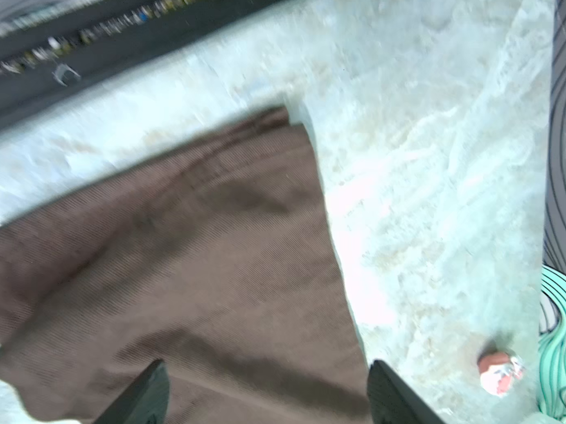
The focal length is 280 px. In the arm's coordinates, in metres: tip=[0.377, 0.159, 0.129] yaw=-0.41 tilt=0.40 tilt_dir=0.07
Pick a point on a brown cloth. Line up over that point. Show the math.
Brown cloth: at (179, 263)
Spot straight below the gripper: (208, 243)
Offset right in the picture ≈ -0.021 m
Offset up in the picture ≈ -0.010 m
Picture right, in the arm's axes = (cos(yaw), sin(yaw)) = (cos(-0.41), sin(-0.41)) = (0.917, -0.399)
Picture up, in the arm's axes = (-sin(yaw), cos(yaw)) = (0.399, 0.917)
Move = offset right × picture right + offset up × picture up = -0.021 × (0.917, -0.399) + (-0.010) × (0.399, 0.917) = (-0.023, -0.001) m
Target = tip + move = (0.377, 0.159) + (-0.023, -0.001) = (0.354, 0.158) m
Length of the move = √((-0.023)² + (-0.001)²) = 0.023 m
Lined up already (within 0.02 m)? 0.023 ≥ 0.02, so no
